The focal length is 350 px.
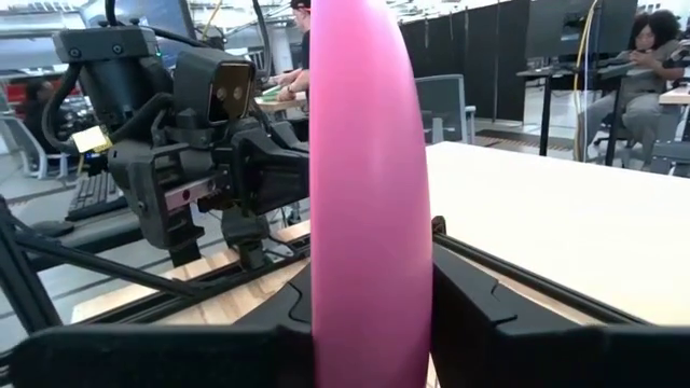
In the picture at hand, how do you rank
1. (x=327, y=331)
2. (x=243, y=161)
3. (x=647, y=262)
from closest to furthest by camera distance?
(x=327, y=331)
(x=243, y=161)
(x=647, y=262)

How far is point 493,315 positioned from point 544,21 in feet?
10.847

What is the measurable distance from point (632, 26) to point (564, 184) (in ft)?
6.914

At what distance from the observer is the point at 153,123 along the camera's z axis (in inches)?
10.65

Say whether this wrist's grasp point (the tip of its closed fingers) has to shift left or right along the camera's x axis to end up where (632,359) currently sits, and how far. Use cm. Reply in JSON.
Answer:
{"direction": "right", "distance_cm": 1.9}

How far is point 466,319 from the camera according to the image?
0.230 feet

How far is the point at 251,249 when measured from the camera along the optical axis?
2.503 feet

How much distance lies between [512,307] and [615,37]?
3.179m

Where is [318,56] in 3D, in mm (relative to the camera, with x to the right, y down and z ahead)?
(-6, -28, 70)

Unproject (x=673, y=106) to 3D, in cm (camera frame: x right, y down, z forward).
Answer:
(207.0, -57.8, 221.5)

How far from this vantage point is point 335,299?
0.065 meters

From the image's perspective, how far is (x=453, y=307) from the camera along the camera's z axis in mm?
76

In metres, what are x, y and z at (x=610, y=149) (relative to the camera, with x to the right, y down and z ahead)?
(1.941, -0.350, 2.574)

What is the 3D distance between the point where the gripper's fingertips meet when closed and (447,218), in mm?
896

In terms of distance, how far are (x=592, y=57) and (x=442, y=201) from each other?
2.292 metres

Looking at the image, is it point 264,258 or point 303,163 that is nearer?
point 303,163

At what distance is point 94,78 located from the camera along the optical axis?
0.263 m

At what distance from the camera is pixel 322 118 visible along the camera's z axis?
0.068 m

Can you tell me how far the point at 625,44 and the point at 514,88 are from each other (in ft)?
6.571

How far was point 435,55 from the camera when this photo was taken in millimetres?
4842

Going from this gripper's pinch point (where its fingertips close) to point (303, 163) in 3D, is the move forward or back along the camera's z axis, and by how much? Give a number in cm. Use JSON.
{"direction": "forward", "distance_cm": 14.1}

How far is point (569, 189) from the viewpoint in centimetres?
104.4

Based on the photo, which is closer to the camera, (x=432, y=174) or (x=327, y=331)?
(x=327, y=331)

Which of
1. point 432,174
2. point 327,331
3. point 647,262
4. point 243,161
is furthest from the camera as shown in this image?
point 432,174

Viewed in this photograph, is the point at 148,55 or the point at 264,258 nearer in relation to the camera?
the point at 148,55

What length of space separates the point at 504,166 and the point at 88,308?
133.1cm

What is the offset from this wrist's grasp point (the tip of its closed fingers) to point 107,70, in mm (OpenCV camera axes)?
(-194, -114, 152)
